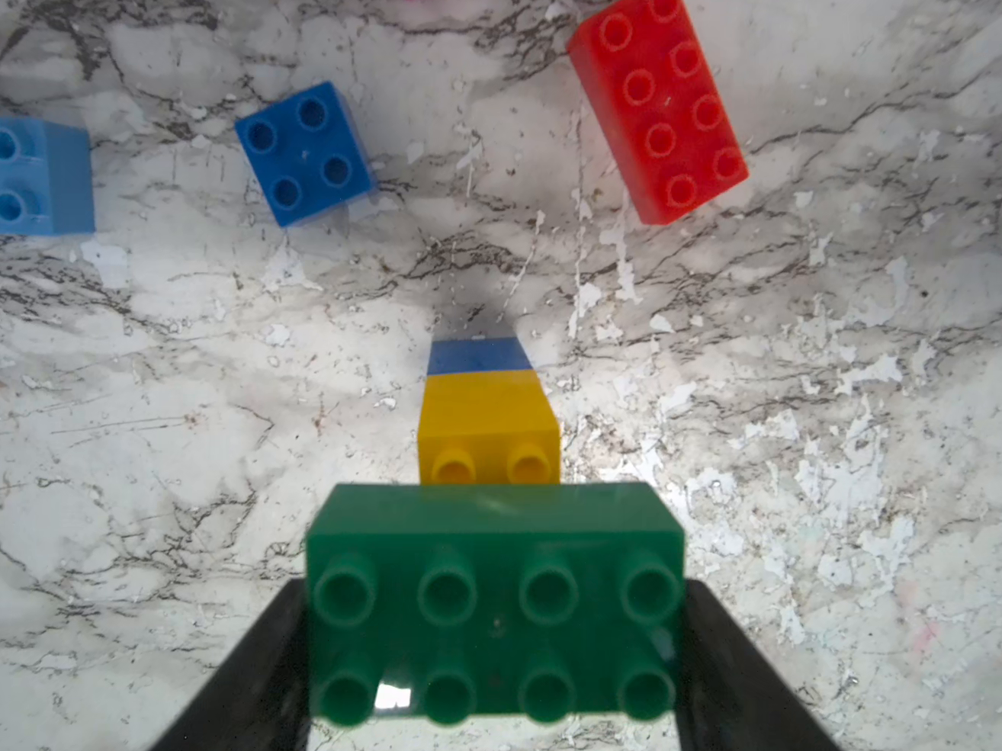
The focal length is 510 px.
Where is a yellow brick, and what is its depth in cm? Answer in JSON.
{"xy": [488, 422], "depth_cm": 11.5}
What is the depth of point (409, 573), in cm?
7.9
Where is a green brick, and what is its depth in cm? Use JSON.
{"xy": [499, 599], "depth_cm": 8.0}
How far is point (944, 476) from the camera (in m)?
0.21
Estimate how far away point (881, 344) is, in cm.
20.0
